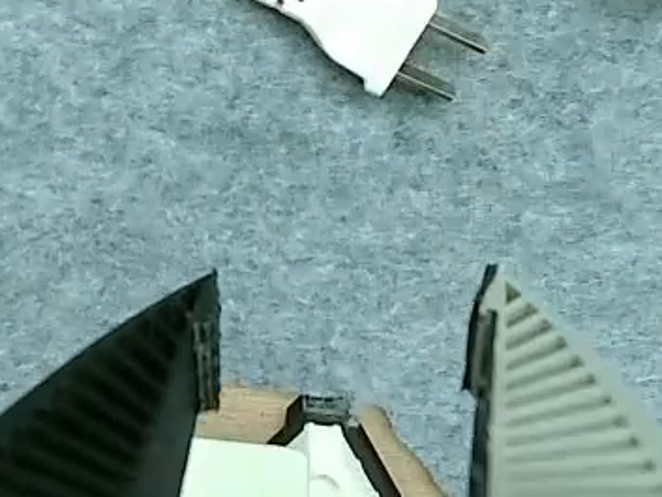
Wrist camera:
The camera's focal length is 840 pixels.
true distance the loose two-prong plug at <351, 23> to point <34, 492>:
12.1 cm
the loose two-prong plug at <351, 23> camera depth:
17.8 cm
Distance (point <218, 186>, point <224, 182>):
0.2 cm
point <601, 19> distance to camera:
18.8 cm
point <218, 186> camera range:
20.8 cm
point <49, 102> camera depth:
19.4 cm
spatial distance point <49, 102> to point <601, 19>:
12.7 cm
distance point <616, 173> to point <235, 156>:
9.2 cm
